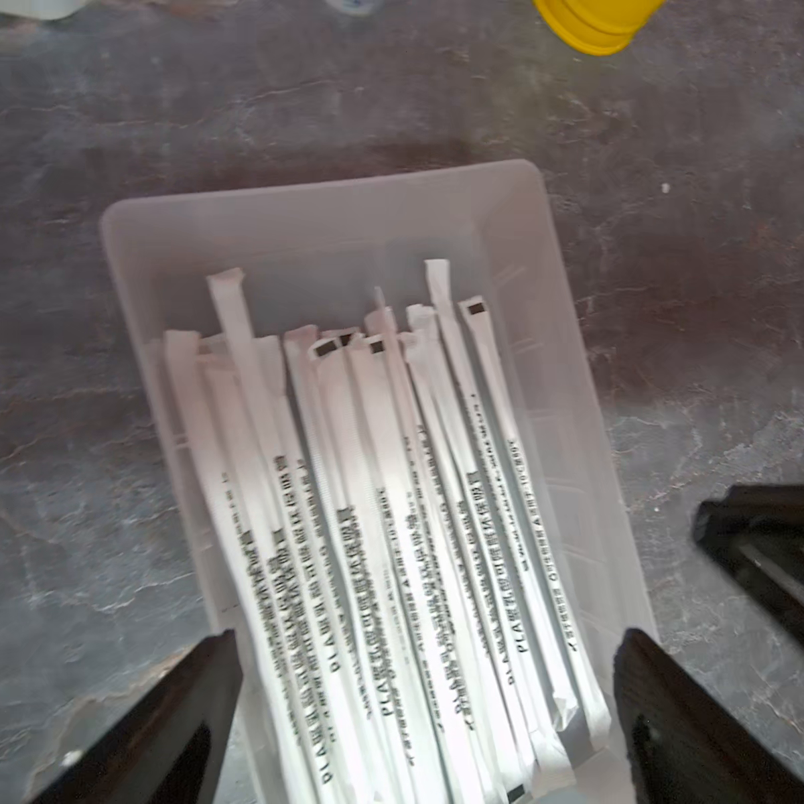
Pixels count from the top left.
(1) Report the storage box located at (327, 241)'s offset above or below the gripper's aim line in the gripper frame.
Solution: up: 53 mm
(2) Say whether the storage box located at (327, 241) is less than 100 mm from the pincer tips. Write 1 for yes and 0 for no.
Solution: 0
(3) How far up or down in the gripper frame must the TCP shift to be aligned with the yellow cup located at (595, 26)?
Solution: up: 155 mm
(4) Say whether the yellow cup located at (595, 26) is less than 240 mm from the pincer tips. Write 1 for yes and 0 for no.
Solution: 0
